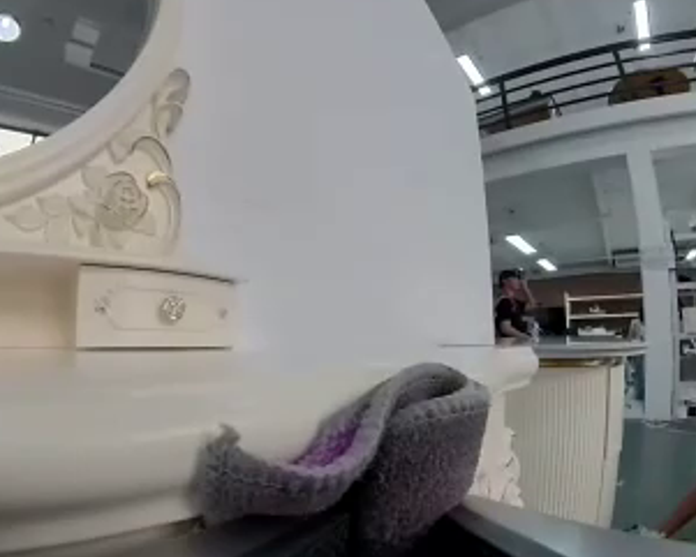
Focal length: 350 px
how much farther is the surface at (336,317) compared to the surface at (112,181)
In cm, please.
29.8 centimetres.
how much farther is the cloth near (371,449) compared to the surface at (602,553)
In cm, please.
3.9 centimetres.
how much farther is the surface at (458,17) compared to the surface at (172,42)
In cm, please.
352.4 centimetres.
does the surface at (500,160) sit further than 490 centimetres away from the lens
No.
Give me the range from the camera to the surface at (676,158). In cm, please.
242.2 centimetres.
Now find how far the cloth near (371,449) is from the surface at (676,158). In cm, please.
400.8 centimetres.
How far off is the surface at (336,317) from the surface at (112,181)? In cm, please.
45.4 centimetres.
